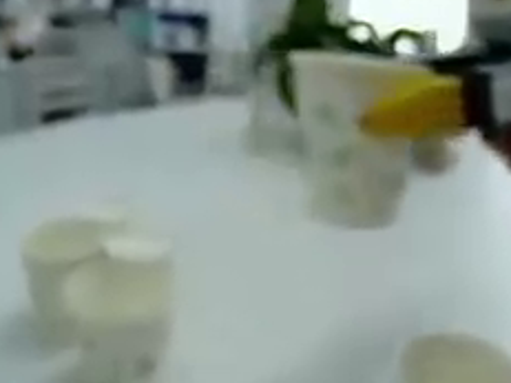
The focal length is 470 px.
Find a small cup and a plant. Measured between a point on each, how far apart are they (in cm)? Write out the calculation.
Small cup: at (113, 295), depth ≈ 30.0 cm
Plant: at (310, 29), depth ≈ 78.0 cm
Offset across the image ≈ 48.4 cm
Depth offset = 78.0 − 30.0 = 48.0 cm
Straight-line distance = √(offset across the image² + depth offset²) = √(48.4² + 48.0²) = 68.2 cm
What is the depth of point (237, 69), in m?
5.315
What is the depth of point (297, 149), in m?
0.941
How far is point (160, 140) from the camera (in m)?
0.970
